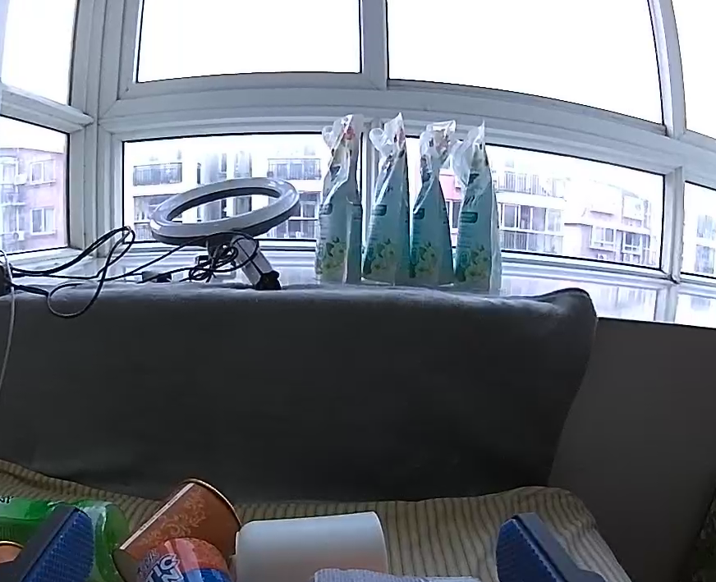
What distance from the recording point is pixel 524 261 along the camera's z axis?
1.273 meters

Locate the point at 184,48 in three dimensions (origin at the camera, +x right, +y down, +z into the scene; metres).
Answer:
(-0.424, -0.655, 1.166)

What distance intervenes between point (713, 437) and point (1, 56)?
1.271 m

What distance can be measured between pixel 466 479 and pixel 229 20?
120.6 centimetres

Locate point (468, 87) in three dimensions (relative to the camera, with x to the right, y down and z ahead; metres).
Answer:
(0.292, -0.528, 1.211)

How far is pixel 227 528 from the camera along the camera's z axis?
32.4 cm

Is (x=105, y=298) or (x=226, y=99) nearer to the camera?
(x=105, y=298)

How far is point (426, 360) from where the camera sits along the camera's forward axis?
0.486m

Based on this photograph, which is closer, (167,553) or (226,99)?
(167,553)

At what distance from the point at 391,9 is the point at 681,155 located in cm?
89.8

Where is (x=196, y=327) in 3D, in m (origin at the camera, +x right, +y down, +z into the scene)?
(-0.155, 0.034, 0.469)

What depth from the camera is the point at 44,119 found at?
3.074 feet

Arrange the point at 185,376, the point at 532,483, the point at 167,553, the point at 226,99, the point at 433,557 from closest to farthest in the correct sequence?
the point at 167,553 < the point at 433,557 < the point at 185,376 < the point at 532,483 < the point at 226,99

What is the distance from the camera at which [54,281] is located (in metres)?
0.507

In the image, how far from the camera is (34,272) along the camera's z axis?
521 mm

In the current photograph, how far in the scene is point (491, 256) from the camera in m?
0.645

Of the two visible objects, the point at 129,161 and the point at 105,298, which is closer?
the point at 105,298

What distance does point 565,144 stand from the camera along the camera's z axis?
1233 millimetres

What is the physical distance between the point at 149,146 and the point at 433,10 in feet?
2.723

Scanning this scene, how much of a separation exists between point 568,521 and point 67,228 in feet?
4.061

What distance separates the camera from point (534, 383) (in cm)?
49.0

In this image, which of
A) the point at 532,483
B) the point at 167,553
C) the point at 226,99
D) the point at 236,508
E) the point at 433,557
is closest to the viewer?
the point at 167,553

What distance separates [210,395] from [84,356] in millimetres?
139
